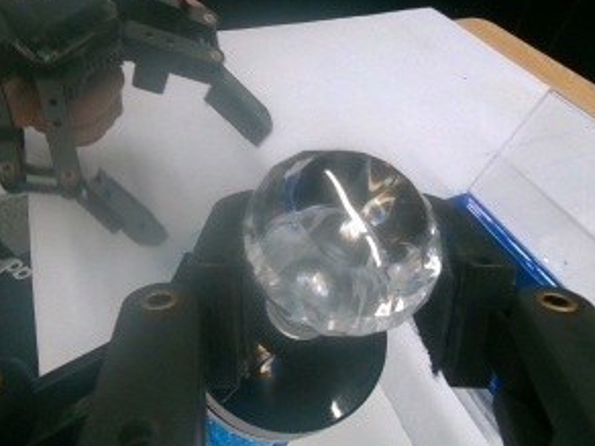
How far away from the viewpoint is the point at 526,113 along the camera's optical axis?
423 mm

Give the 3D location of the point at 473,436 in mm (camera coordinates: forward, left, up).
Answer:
(213, -84, -102)

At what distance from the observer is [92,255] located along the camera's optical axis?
26.6 cm

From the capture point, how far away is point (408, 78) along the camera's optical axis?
1.465 ft

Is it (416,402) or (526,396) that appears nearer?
(526,396)

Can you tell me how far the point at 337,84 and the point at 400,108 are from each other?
0.07 metres

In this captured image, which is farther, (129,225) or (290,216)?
(129,225)

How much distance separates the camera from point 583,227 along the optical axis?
0.32 meters

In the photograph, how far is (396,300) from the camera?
6.7 centimetres

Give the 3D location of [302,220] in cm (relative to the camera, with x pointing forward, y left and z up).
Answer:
(6.9, -0.1, 0.0)

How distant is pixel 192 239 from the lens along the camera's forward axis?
281 millimetres

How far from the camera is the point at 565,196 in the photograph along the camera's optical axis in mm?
343

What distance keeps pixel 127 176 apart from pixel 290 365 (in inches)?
10.45

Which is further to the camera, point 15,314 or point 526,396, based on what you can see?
point 15,314

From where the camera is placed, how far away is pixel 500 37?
0.57 m

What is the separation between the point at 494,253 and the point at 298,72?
1.287 feet

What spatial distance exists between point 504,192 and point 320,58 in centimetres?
23.3
